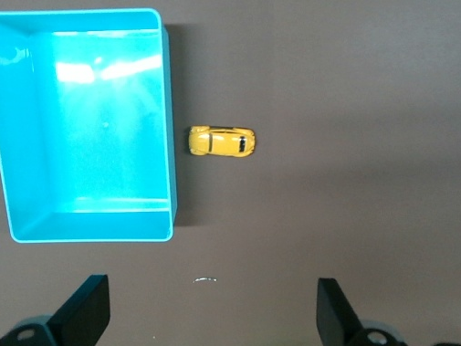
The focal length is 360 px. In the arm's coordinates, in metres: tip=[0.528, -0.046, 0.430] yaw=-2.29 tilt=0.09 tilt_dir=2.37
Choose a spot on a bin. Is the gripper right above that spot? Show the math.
Bin: at (169, 170)
Where the gripper would land: (230, 155)
Error right in the picture ≈ -0.089 m
Error up in the picture ≈ -0.008 m
Picture right, in the arm's axes = (cos(yaw), sin(yaw)) = (cos(-2.29), sin(-2.29)) = (-0.659, -0.752)
Picture up, in the arm's axes = (-sin(yaw), cos(yaw)) = (0.752, -0.659)
Move = error right · picture right + error up · picture up = -0.089 · (-0.659, -0.752) + (-0.008) · (0.752, -0.659) = (0.053, 0.072) m
New position = tip + move = (0.528, -0.046) + (0.053, 0.072) = (0.581, 0.026) m
Distance to move = √(0.053² + 0.072²) = 0.089 m
Lined up (within 0.02 m)? 0.089 ≥ 0.02, so no
